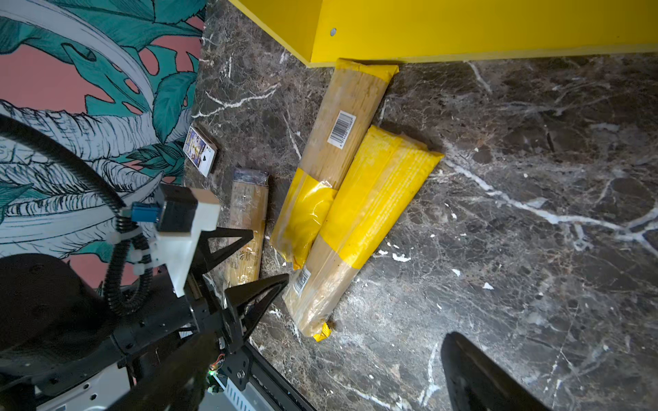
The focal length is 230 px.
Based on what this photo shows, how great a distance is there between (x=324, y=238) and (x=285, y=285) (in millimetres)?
71

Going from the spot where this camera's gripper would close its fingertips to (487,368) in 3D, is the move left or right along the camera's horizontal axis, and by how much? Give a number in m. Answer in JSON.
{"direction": "right", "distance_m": 0.050}

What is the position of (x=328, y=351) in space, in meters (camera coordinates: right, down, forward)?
(0.004, 0.186, 0.327)

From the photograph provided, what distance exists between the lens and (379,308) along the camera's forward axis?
0.935 feet

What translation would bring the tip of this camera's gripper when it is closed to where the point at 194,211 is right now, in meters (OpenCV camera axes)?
(-0.112, -0.050, 0.101)

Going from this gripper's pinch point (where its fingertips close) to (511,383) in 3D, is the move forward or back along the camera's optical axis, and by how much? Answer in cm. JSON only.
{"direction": "back", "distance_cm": 2.8}

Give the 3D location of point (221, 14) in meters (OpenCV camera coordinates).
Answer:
(-0.218, -0.384, 0.481)

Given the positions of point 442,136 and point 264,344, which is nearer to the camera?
point 442,136

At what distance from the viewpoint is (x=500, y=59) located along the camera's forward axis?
0.220m

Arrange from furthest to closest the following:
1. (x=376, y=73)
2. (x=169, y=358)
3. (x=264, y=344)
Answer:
1. (x=264, y=344)
2. (x=376, y=73)
3. (x=169, y=358)

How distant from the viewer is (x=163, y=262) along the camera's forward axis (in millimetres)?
205

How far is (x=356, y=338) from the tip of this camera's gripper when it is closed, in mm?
236

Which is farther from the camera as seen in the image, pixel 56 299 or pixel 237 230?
pixel 237 230

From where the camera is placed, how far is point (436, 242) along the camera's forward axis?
25.0 cm

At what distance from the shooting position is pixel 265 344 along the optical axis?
399 mm

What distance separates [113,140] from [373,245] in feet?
1.915

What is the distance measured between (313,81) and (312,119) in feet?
0.174

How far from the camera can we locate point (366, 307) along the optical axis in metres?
0.295

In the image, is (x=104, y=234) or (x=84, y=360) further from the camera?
(x=104, y=234)

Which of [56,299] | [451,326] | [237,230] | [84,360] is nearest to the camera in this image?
[56,299]

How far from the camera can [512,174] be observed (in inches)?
8.42

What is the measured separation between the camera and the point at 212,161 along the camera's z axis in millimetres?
466

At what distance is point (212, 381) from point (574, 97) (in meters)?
0.680

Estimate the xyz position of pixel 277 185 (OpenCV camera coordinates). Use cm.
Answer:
(-8.0, -3.9, 38.6)

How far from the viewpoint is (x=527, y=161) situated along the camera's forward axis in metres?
0.208

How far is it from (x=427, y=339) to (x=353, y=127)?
239 millimetres

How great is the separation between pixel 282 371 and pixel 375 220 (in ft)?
0.952
